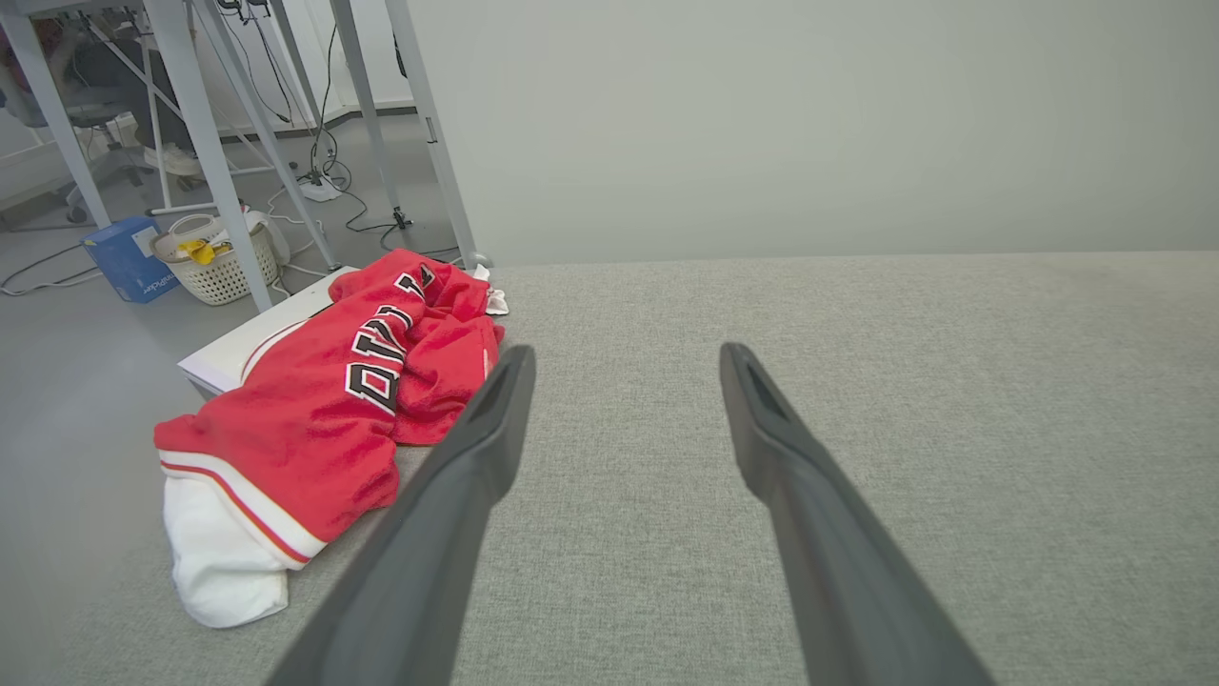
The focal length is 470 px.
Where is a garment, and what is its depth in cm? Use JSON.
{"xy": [324, 409], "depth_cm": 24.7}
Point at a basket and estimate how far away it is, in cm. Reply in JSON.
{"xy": [215, 267], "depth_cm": 103.0}
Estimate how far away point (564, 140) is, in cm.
59.0
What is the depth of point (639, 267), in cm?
43.5
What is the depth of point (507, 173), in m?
0.630
